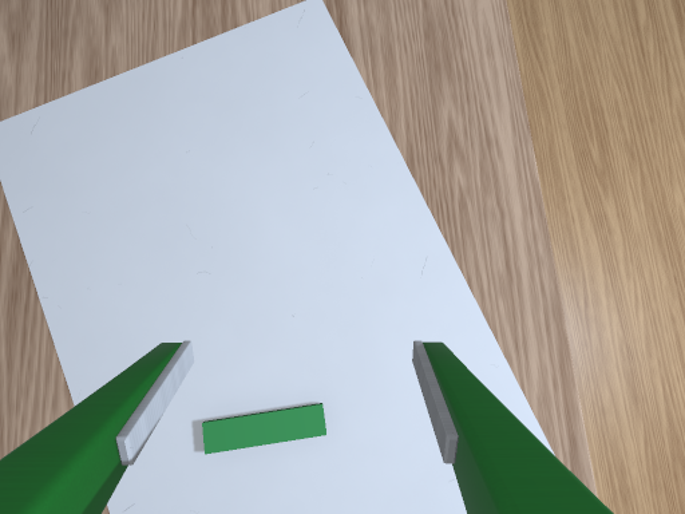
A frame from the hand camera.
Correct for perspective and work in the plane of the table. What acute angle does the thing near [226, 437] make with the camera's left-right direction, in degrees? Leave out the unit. 8
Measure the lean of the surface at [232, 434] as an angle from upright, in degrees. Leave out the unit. 90
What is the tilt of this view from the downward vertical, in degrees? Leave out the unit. 10
